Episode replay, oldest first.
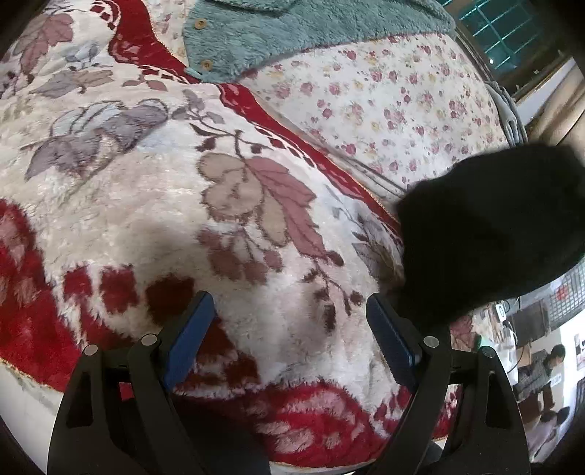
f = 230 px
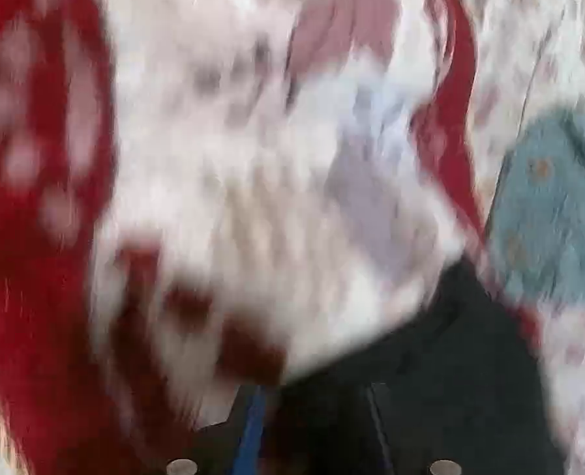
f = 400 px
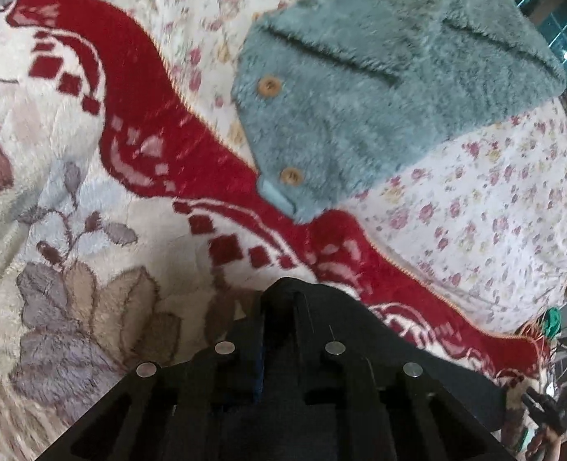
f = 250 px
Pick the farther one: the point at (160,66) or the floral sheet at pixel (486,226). The floral sheet at pixel (486,226).
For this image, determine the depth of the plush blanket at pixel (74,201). 15.9 centimetres.
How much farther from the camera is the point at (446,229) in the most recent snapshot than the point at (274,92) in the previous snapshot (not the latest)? 11.9 centimetres.
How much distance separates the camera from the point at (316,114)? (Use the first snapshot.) 40.4 centimetres.
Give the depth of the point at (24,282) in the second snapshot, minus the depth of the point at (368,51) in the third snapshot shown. -12.1 centimetres.
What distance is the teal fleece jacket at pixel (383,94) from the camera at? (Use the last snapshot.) 26.4 centimetres.
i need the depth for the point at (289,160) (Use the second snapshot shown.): 22.0 centimetres.
